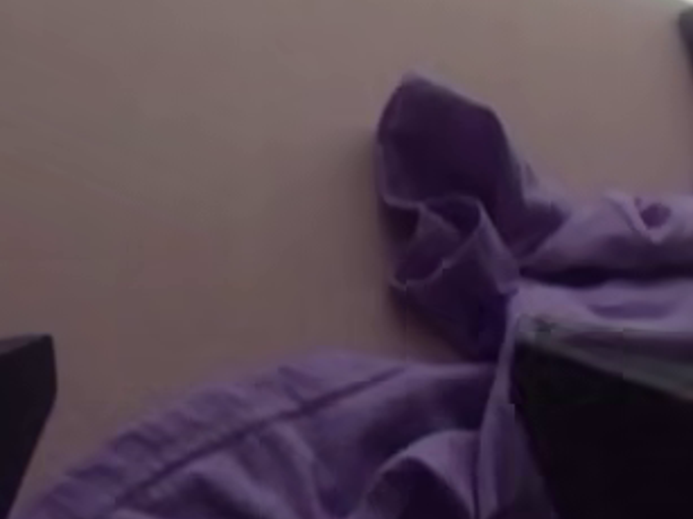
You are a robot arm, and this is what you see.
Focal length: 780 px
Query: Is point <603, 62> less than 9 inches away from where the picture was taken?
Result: Nope
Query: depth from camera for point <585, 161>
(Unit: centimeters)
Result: 46.5 centimeters
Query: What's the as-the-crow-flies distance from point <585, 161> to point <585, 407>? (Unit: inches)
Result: 15.7 inches
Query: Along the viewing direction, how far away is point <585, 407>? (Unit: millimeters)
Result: 91 millimeters
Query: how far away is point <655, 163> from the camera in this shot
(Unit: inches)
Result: 19.9 inches
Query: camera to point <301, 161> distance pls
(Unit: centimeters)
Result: 35.6 centimeters
